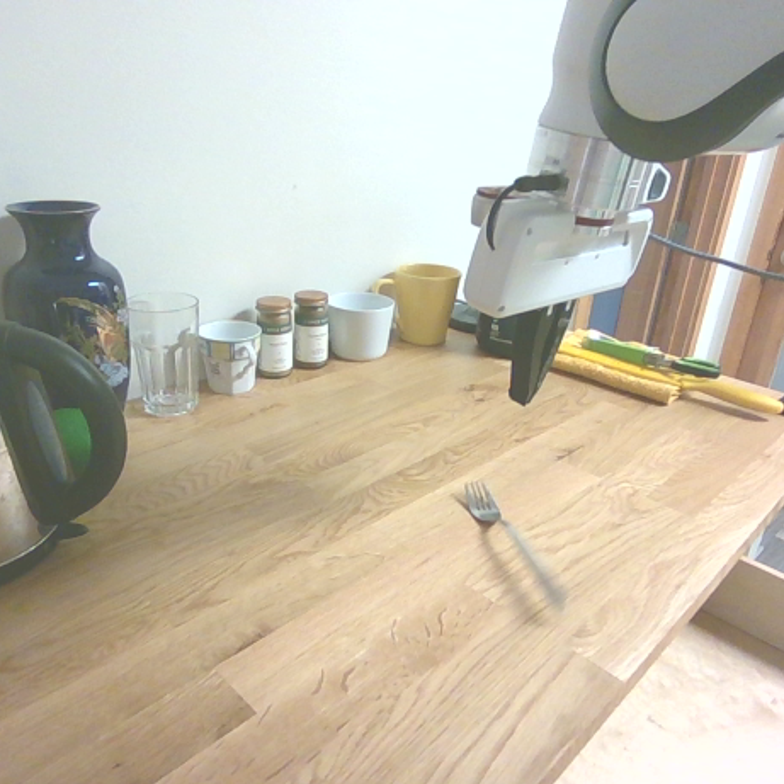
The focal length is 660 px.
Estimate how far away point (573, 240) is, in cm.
50.5
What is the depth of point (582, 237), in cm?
51.1
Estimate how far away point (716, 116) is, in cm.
32.8
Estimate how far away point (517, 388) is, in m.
0.589
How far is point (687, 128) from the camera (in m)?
0.337
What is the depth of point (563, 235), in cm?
49.3
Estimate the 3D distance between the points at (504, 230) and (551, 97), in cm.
10.7
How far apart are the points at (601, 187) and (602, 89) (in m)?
0.116
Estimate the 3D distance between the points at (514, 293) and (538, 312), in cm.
6.5
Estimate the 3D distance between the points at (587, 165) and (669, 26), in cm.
14.0
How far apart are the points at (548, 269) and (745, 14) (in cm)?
20.9
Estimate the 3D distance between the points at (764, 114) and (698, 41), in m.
0.060
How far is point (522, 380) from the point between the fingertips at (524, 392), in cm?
1.8
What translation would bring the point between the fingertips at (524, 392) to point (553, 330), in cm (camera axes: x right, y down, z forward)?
1.5, -5.1, -3.9
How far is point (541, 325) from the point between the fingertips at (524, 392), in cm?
7.6
